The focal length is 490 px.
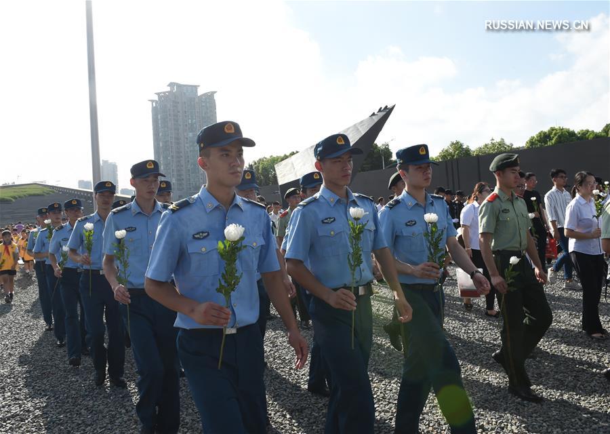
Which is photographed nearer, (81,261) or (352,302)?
(352,302)

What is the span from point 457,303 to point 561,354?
3.60 metres

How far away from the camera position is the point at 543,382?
16.7ft

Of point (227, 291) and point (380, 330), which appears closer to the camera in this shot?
point (227, 291)

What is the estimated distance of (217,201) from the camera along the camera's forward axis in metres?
2.86

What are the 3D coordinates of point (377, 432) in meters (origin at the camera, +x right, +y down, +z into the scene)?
(0.61, 1.81, 4.12)

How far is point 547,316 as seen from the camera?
187 inches

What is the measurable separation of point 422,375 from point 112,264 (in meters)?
3.09

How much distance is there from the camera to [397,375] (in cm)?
563

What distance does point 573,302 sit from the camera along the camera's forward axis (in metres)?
8.91

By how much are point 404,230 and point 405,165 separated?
60 centimetres

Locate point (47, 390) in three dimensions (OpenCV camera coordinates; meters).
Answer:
(-3.17, 2.13, 6.05)

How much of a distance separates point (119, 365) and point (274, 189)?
43.7 m

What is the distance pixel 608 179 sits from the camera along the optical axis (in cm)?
2262

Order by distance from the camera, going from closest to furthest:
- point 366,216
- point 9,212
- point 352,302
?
point 352,302 < point 366,216 < point 9,212

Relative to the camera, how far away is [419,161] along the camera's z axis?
431 centimetres

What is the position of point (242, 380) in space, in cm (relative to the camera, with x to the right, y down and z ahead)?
(-33, 87, 261)

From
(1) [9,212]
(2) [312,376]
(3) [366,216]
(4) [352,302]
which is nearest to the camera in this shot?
(4) [352,302]

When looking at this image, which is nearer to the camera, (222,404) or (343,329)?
(222,404)

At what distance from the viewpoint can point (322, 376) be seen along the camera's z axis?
5082 millimetres

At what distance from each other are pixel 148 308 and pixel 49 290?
643 centimetres

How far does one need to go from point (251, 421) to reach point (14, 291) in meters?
18.4

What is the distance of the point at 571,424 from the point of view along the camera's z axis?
13.3ft
